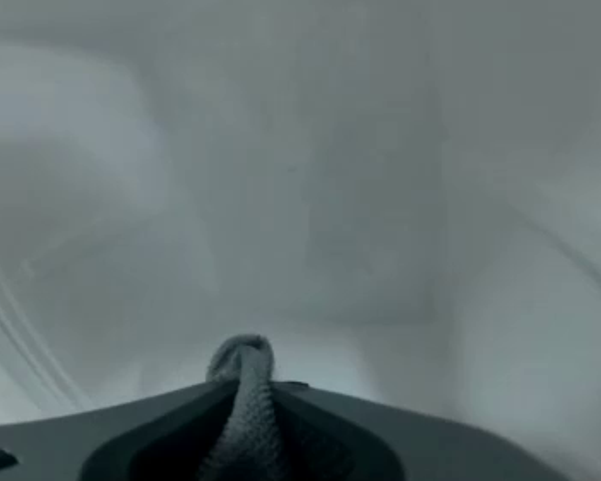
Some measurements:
Question: Point (425,401) is how far from the camera? A rough figure will do.
Answer: 184 mm

Question: Length of the straight line joining point (168,160) and point (271,242)? A rough figure will do.
Answer: 93 mm

Question: How far is point (197,35) from where the picture was taken? A rough figure will do.
Answer: 137 mm

